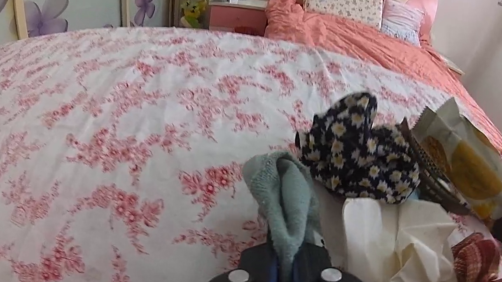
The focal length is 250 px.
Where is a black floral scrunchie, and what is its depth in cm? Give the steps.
Location: (356, 158)
Opposite edges: (325, 112), (393, 203)
Size in pixels = sqrt((393 - 325)**2 + (203 - 112)**2) = 114 px
Real size ~ 7.2 cm
Depth = focal length * real size / size in pixels = 250 * 7.2 / 114 = 15.8 cm
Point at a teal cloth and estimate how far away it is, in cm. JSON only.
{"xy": [278, 180], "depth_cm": 12.3}
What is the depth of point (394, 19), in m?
1.737
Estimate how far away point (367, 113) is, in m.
0.150
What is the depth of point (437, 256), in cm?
11.0
